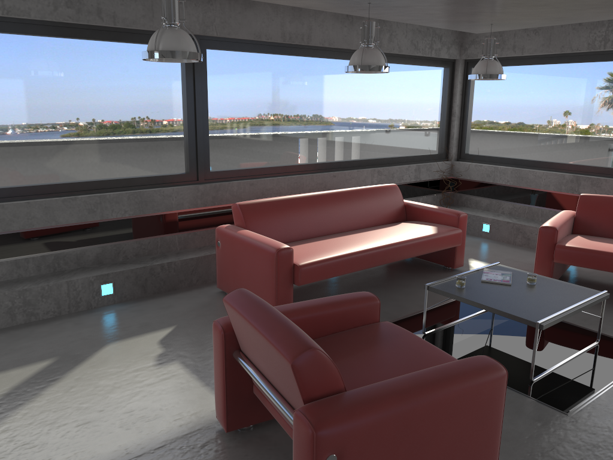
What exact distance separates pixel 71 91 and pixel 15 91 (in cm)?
45

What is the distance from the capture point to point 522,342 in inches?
165

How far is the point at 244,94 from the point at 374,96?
2024mm

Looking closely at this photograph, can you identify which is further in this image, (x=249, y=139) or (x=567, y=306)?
(x=249, y=139)

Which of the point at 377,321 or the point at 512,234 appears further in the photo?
the point at 512,234

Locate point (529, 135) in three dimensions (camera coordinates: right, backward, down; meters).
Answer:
(3.07, -7.31, -1.31)

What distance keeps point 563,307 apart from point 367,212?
2.55 meters

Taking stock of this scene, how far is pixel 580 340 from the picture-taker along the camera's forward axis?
424 centimetres

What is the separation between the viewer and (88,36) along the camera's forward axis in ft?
15.4

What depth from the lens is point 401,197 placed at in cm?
631

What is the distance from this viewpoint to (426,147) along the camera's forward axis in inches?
312

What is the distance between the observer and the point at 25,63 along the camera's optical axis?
14.7ft

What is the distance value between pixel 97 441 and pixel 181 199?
2941 millimetres

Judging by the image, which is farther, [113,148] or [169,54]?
[113,148]

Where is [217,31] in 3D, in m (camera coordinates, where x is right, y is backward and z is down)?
(-0.90, -5.34, -2.00)

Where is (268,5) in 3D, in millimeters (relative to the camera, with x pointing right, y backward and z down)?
(-404, -5646, -2391)

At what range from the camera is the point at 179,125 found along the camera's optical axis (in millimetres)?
5445

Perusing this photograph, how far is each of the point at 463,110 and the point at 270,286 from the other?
5.01 meters

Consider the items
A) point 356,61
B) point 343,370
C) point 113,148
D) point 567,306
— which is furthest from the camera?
point 113,148

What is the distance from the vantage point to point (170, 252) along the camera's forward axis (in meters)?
5.47

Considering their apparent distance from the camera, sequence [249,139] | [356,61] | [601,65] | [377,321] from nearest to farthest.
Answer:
[377,321] → [356,61] → [249,139] → [601,65]

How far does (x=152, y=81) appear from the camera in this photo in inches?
204

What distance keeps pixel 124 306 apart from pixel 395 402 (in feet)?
11.0
